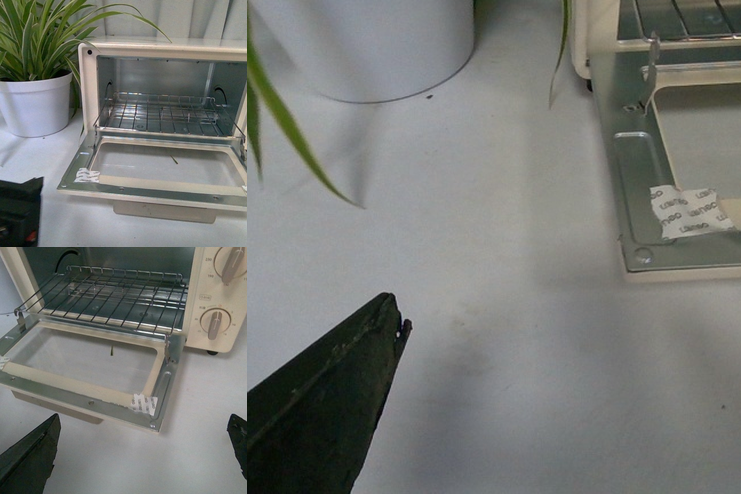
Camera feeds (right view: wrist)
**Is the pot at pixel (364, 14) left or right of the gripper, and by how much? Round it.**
It's 11 centimetres left.

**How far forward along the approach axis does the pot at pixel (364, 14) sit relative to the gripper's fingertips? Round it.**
22 centimetres ahead.

